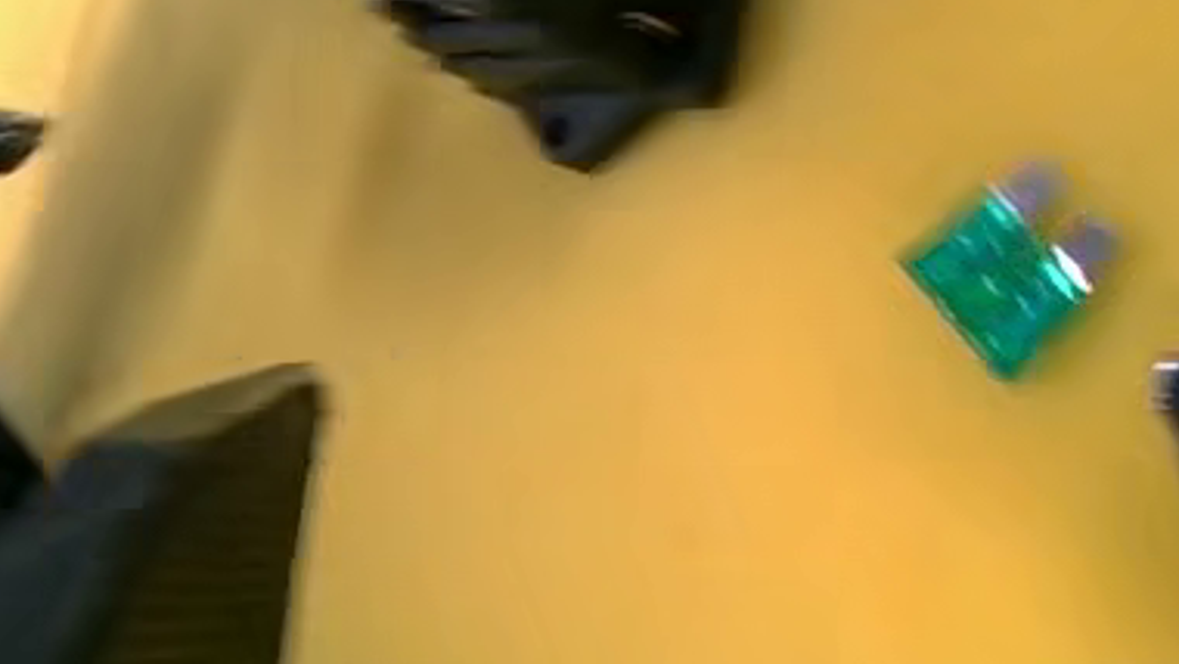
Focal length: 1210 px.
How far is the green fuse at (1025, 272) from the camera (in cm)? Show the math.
Physical size ≈ 1.5 cm
Endpoints: (972, 209), (1066, 320)
Size in pixels = √((1066 − 972)² + (320 − 209)²) = 145 px
Depth = focal length × physical size ÷ size in pixels = 1210 × 1.5 ÷ 145 = 12.5 cm
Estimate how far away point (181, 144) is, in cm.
27.6
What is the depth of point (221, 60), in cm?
27.0
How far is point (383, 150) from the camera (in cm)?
21.6
